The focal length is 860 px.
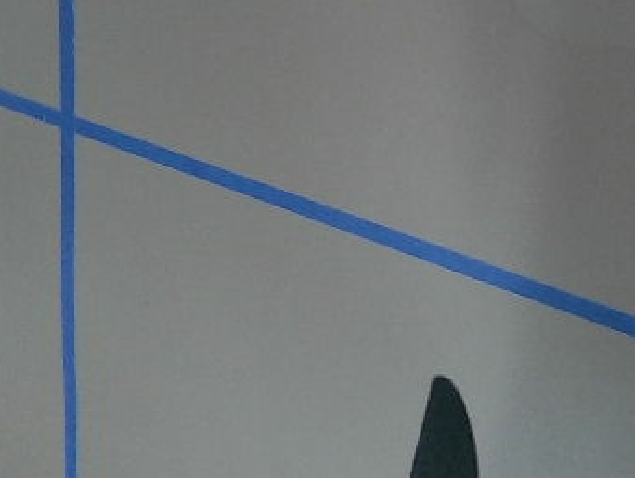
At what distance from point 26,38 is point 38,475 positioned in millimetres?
316

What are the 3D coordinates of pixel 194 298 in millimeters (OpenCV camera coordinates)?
(-68, 33, 488)

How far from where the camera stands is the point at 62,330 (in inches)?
21.75

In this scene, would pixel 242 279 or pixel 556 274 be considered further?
pixel 242 279

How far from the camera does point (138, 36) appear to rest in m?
0.43

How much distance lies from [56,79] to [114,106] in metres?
0.04

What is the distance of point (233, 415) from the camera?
1.677ft

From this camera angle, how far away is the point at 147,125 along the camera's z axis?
0.45 m

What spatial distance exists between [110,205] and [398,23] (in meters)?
0.21

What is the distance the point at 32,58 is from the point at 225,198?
0.433 feet

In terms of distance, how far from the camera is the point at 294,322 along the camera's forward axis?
46.0 centimetres

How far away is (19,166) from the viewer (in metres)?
0.51

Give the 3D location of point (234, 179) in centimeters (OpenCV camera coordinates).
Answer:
(-4.2, -3.0, 44.0)

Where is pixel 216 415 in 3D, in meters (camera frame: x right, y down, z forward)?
(-0.058, 0.103, 0.517)

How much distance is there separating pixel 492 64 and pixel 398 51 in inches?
1.71

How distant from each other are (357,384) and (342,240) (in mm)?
82

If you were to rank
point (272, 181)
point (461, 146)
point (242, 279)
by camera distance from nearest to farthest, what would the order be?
point (461, 146) → point (272, 181) → point (242, 279)

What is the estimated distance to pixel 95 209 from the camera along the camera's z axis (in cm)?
49.6

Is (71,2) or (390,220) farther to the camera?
(71,2)

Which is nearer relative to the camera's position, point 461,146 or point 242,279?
point 461,146

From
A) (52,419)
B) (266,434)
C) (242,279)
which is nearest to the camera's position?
(242,279)

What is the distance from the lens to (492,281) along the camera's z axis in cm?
39.2

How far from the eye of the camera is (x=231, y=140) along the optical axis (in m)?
0.43
